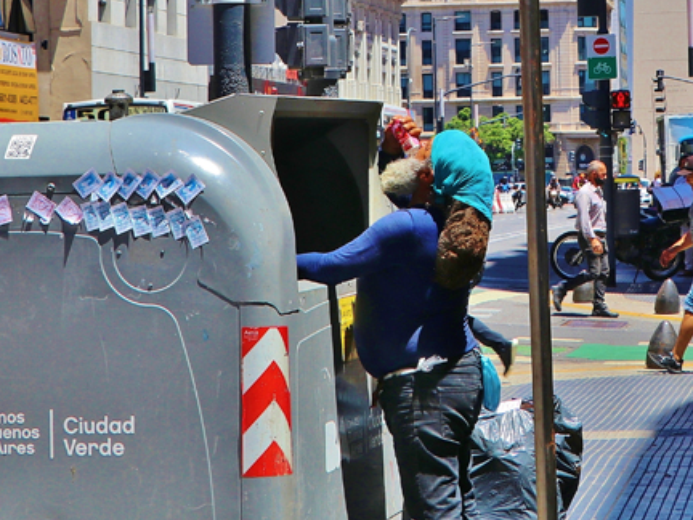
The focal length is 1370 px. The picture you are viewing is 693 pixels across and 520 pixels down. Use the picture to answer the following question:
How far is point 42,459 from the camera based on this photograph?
4.10 meters

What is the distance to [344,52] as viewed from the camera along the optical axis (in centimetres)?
1201

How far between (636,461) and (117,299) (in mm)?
4903

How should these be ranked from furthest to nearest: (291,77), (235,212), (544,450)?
(291,77)
(235,212)
(544,450)

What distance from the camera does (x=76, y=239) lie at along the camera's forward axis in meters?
4.10

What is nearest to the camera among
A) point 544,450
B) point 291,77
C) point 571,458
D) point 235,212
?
point 544,450

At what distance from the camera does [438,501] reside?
463cm

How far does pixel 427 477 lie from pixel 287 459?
735mm

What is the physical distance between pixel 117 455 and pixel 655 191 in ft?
66.5

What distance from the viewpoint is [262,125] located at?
14.4 ft

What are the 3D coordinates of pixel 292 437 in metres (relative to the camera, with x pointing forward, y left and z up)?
(4.13, 0.16, -0.54)

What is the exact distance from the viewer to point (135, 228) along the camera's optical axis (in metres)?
4.07

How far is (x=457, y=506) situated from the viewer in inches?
184

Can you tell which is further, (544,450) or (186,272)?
(186,272)

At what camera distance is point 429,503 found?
15.2 ft

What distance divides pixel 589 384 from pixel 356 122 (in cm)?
701

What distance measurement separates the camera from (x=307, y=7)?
11713mm

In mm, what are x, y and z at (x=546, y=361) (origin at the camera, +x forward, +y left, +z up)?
(3363, -491, -251)

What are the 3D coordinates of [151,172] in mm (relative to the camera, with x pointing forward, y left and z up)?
(4089, 584, 262)

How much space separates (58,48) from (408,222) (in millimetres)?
36240

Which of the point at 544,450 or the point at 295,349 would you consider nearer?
the point at 544,450

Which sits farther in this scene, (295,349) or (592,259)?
(592,259)

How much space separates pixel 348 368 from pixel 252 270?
91 cm
